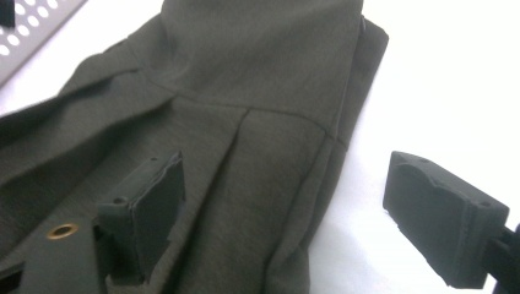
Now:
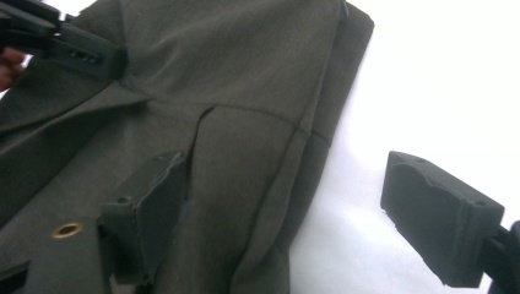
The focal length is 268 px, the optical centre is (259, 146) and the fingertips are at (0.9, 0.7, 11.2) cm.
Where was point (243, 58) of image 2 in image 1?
[271, 62]
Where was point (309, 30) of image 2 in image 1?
[335, 42]
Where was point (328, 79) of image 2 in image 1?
[348, 88]
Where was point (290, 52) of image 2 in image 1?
[317, 61]
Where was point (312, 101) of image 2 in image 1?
[339, 109]
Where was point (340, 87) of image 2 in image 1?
[355, 95]
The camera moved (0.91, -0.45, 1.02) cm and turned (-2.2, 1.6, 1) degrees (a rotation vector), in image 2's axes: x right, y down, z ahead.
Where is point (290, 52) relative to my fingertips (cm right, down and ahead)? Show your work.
Same point in image 1: (317, 61)
Lens distortion: small, but there's too little parallax to triangulate reliably
Depth ≈ 18.6 cm
Right of the camera = (x − centre x) × depth ÷ focal length = (290 − 259) × 18.6 ÷ 268 = 2.2 cm
Down from the camera = (y − centre y) × depth ÷ focal length = (52 − 146) × 18.6 ÷ 268 = -6.5 cm
From the fingertips = (right, down, depth) − fingertips = (2.2, -6.5, 18.6) − (0.9, 0.7, 11.2) = (1.3, -7.2, 7.4) cm
Between the fingers? no
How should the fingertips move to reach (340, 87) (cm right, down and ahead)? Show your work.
Same point in image 1: (355, 95)
Lens distortion: small
With the camera's turn undone = (355, 95) rotated by (2.2, -1.6, -1) degrees = (346, 83)
Disparity in x = 346 − 340 = 6 px, too small to triangulate
Depth ≈ 18.8 cm
Right of the camera = (x − centre x) × depth ÷ focal length = (340 − 259) × 18.8 ÷ 268 = 5.7 cm
Down from the camera = (y − centre y) × depth ÷ focal length = (87 − 146) × 18.8 ÷ 268 = -4.1 cm
From the fingertips = (right, down, depth) − fingertips = (5.7, -4.1, 18.8) − (0.9, 0.7, 11.2) = (4.8, -4.8, 7.6) cm
Between the fingers? no
